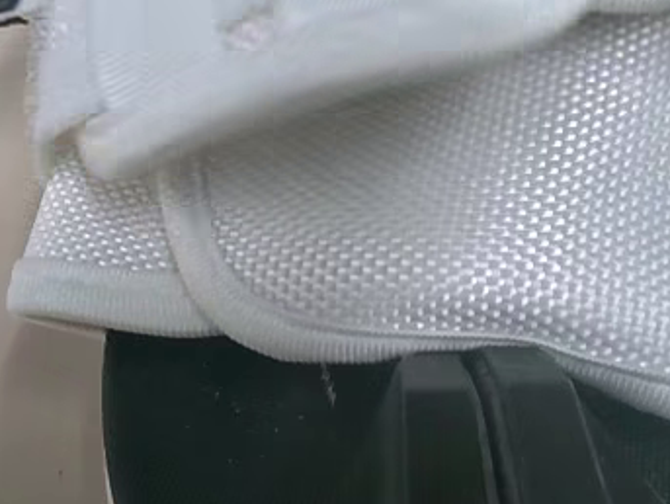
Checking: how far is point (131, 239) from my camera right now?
0.104 metres
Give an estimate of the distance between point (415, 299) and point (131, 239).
0.040 metres
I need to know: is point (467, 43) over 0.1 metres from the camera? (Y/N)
N
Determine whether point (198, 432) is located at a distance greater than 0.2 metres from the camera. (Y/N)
N
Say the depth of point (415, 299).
0.087 metres
